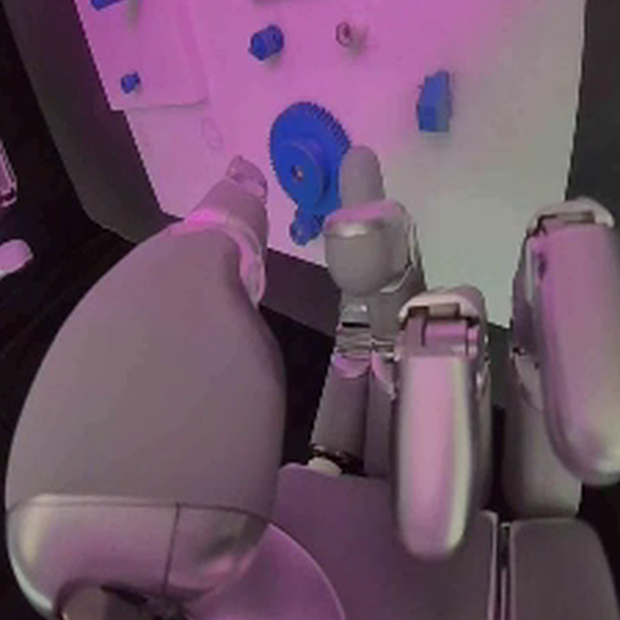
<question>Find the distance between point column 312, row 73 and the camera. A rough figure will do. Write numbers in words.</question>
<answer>twenty centimetres</answer>
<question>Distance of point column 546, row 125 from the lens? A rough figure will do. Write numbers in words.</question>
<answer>fourteen centimetres</answer>
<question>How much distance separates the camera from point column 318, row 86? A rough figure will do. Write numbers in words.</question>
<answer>twenty centimetres</answer>
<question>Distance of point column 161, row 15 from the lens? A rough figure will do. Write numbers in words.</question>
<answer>twenty-two centimetres</answer>
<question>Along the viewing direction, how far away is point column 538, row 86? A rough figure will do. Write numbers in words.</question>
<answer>fourteen centimetres</answer>
